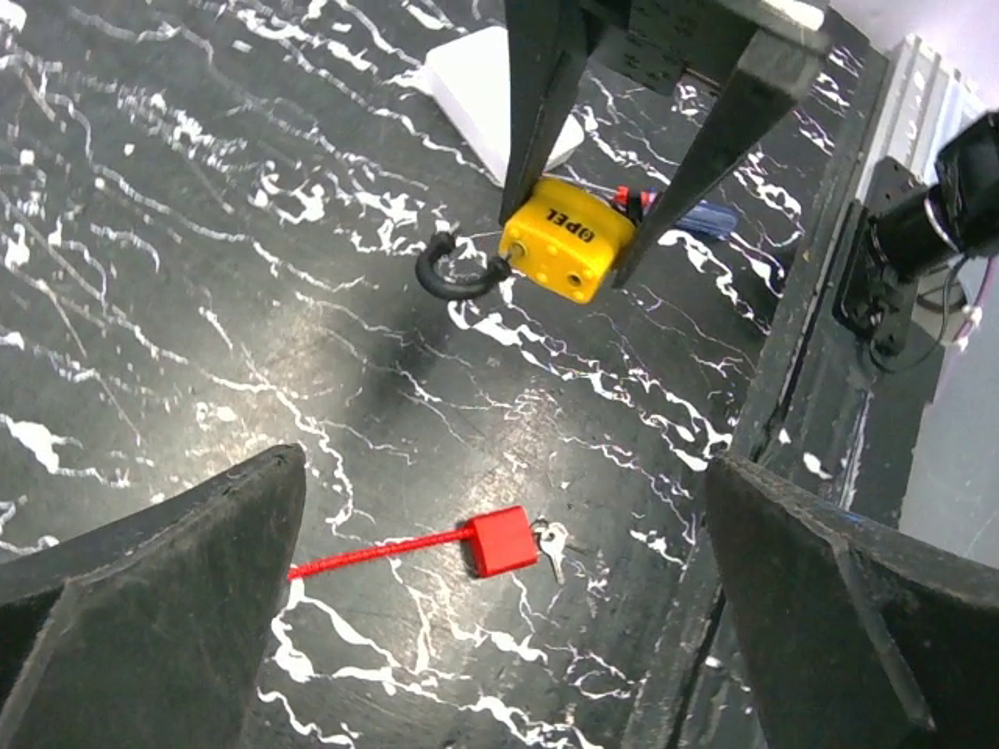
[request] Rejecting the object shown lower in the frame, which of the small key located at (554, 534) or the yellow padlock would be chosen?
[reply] The yellow padlock.
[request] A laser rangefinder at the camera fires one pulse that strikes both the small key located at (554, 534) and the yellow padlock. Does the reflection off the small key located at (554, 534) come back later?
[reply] Yes.
